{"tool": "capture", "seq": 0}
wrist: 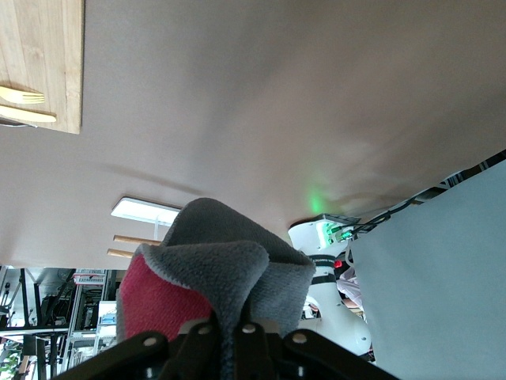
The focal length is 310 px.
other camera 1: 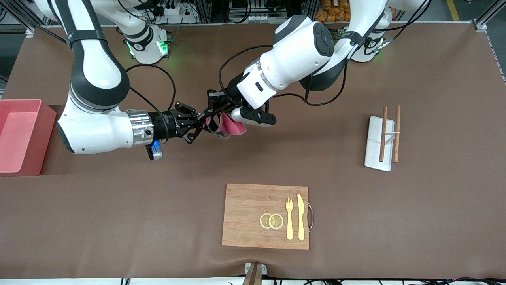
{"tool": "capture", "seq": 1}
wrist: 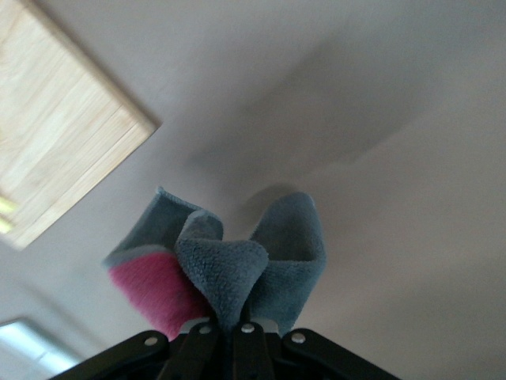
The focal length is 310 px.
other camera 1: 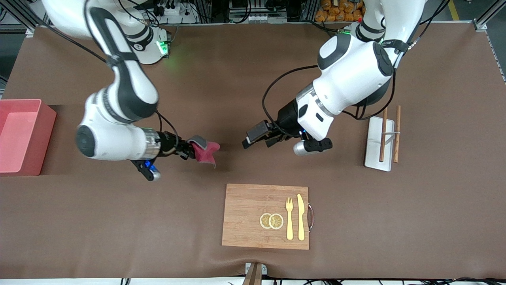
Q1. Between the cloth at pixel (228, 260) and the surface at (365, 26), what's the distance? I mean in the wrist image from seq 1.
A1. Approximately 23.6 cm.

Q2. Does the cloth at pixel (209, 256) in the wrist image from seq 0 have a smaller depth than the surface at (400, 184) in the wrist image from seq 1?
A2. Yep.

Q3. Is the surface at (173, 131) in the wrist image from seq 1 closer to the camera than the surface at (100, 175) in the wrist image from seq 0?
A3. Yep.

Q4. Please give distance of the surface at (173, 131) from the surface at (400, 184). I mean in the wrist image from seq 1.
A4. Approximately 26.1 cm.

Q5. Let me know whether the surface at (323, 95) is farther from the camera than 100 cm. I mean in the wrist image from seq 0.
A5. Nope.

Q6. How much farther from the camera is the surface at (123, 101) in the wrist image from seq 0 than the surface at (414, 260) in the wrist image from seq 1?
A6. 8.4 cm.

